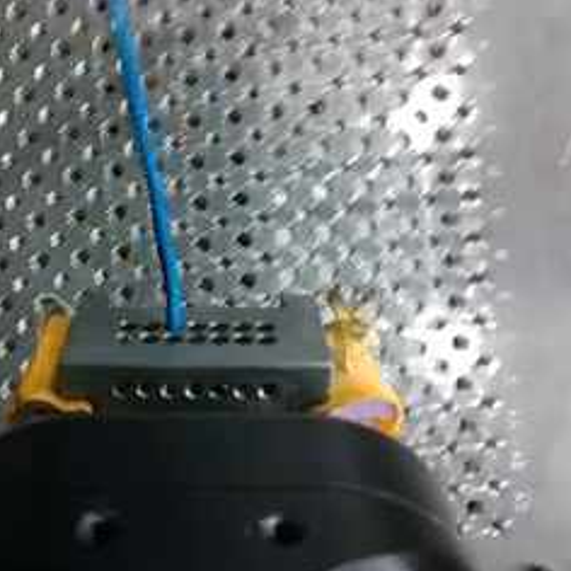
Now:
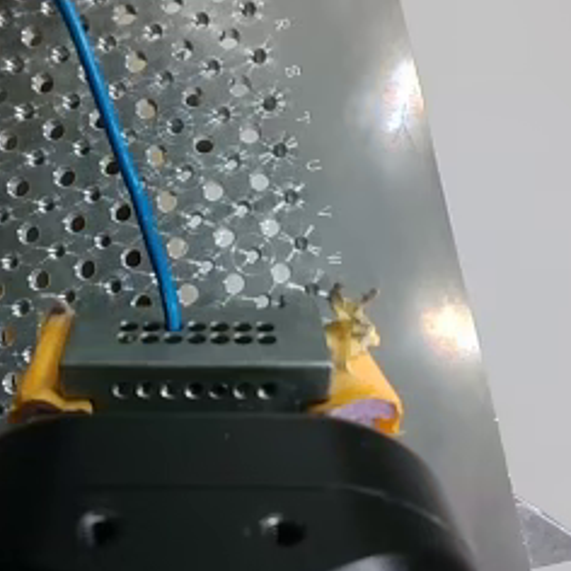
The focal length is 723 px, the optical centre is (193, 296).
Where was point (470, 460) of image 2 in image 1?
out of view
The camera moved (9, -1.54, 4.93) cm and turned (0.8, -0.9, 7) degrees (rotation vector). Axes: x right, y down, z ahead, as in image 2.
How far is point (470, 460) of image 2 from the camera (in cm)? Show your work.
Match in image 1: out of view, so can't triangulate
Depth ≈ 29.9 cm
